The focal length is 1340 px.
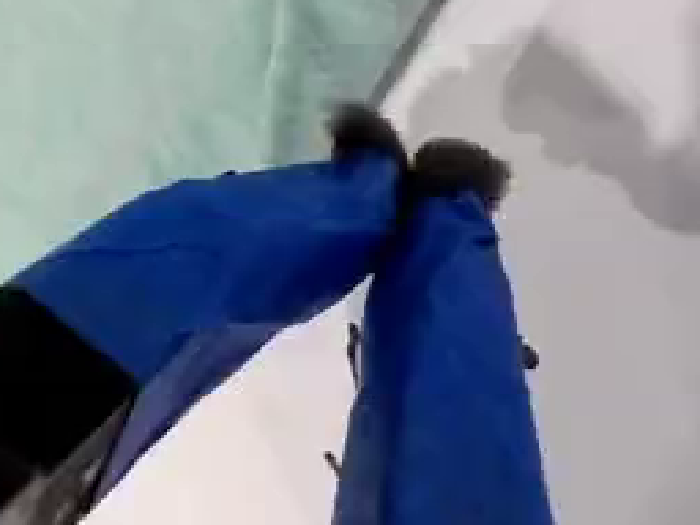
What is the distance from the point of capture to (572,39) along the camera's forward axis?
18.9cm

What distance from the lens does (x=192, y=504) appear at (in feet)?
0.876

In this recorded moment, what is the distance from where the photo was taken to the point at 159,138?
25.2 cm

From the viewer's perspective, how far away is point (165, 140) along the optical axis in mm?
251

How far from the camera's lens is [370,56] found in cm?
21.2

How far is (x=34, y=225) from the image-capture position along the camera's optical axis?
284mm

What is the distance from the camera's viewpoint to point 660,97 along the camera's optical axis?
0.595ft

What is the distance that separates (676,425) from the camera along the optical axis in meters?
0.189

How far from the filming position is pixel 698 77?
0.177 metres

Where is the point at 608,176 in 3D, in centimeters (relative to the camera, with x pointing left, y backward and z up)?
(-3.7, -18.9, 1.2)
